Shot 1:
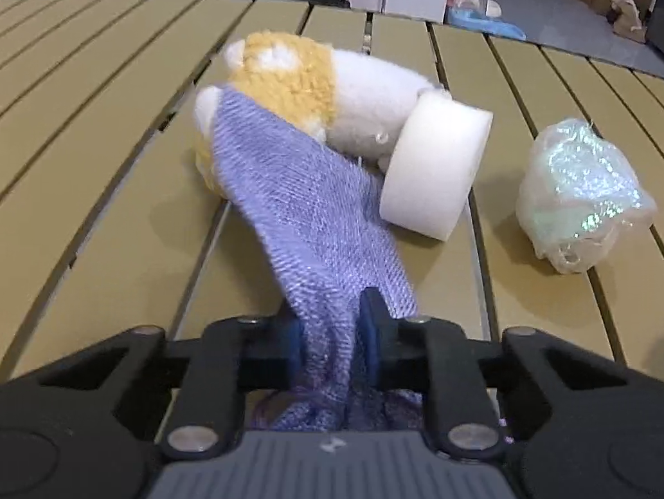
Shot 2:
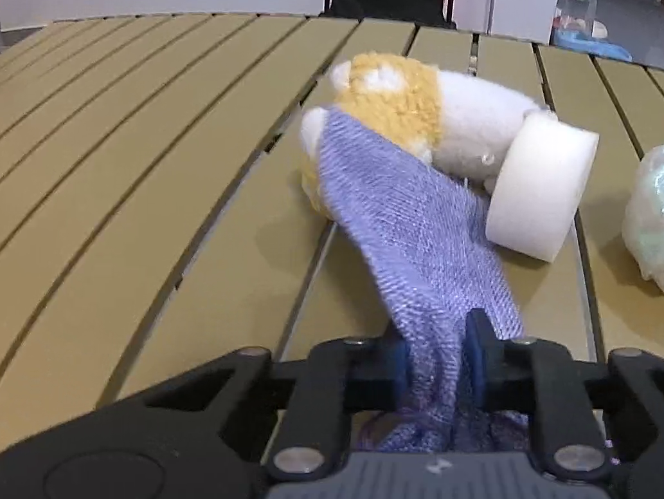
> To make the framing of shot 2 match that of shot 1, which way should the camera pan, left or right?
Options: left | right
right
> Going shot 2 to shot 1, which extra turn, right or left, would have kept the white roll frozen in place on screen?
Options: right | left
left
